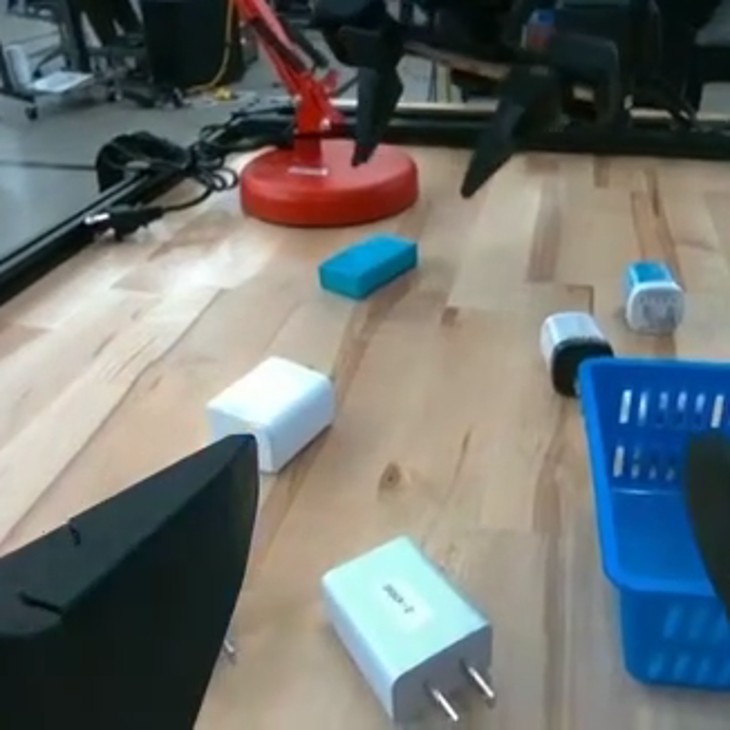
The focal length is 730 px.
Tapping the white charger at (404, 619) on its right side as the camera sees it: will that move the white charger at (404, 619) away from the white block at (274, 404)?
No
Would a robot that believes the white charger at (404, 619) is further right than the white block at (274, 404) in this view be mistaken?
No
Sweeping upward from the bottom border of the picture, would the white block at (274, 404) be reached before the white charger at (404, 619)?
No
